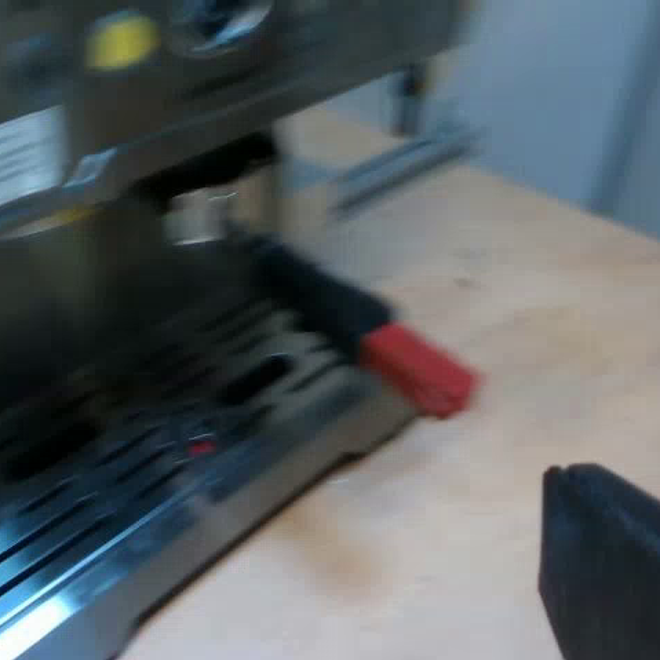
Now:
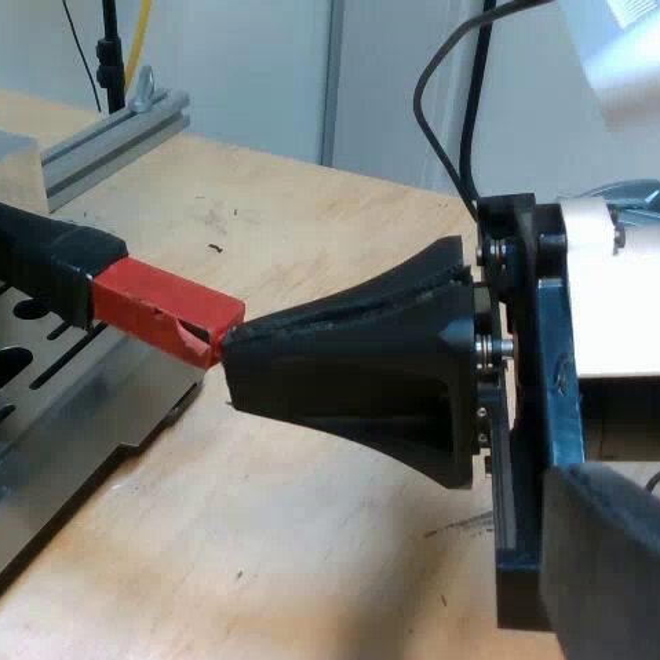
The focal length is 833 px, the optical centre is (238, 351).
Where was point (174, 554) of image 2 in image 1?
[374, 547]
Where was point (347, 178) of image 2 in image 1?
[612, 231]
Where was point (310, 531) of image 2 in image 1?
[492, 558]
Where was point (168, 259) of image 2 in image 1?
[421, 287]
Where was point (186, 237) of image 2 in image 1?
[441, 268]
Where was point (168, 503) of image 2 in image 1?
[378, 504]
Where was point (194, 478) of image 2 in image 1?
[403, 489]
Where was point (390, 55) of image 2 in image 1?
out of view
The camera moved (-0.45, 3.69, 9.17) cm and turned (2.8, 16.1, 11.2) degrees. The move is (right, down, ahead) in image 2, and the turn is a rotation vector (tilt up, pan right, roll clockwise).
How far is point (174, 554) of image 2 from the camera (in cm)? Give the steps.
Match in image 1: (374, 547)
Lens distortion: small
Corrected for the turn = (374, 547) rotated by (-2.8, -16.1, -11.2) degrees = (180, 580)
Disparity in y = 580 - 554 = 26 px
Pixels from centre = 580 - 351 = 229 px
Depth = (focal length * move down - pixels from centre * move ahead) / disparity = (833 * 3.69 - 229 * 9.17) / 26 = (3073.77 - 2099.93) / 26 = 973.84 / 26 = 37.5 cm
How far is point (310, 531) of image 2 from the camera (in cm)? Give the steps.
Match in image 1: (492, 558)
Lens distortion: small
Corrected for the turn = (492, 558) rotated by (-2.8, -16.1, -11.2) degrees = (291, 561)
Disparity in y = 561 - 531 = 30 px
Pixels from centre = 561 - 351 = 210 px
Depth = (focal length * move down - pixels from centre * move ahead) / disparity = (833 * 3.69 - 210 * 9.17) / 30 = (3073.77 - 1925.7) / 30 = 1148.07 / 30 = 38.3 cm
